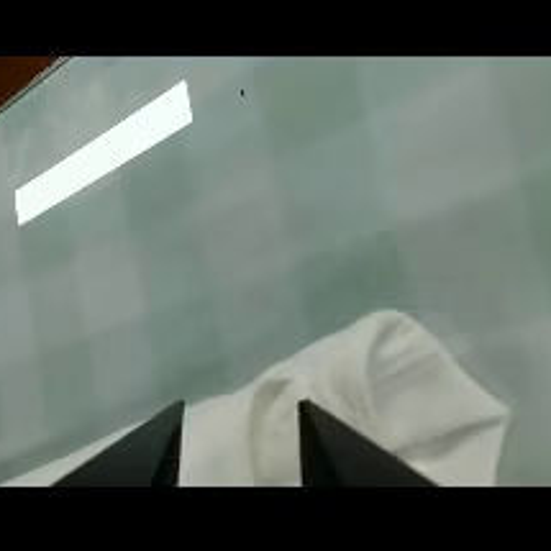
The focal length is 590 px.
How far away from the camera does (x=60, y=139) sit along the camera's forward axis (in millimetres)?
285

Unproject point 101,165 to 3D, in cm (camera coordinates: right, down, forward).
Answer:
(-8.0, -5.1, 26.9)

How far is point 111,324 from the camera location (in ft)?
0.85

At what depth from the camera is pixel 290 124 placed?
0.705 feet

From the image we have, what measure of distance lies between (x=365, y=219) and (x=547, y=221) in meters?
0.05

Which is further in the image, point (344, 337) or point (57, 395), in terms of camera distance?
point (57, 395)

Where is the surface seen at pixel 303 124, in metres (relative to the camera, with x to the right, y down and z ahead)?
(0.010, -0.054, 0.212)

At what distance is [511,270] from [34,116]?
0.24 metres

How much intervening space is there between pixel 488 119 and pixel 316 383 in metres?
0.10

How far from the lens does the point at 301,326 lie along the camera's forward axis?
20.8 centimetres

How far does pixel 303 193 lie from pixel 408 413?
8.3 cm

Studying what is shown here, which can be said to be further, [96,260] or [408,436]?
[96,260]

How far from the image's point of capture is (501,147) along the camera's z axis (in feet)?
0.58

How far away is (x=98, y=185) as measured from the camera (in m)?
0.27

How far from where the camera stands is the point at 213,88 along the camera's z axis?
0.771ft

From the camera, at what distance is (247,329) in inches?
8.66

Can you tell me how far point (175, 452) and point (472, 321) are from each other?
0.10 m

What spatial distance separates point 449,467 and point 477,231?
2.81 inches

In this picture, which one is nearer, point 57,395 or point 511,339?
point 511,339

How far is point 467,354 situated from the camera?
17.8 centimetres

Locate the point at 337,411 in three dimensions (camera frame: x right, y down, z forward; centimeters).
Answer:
(2.1, 4.5, 19.6)
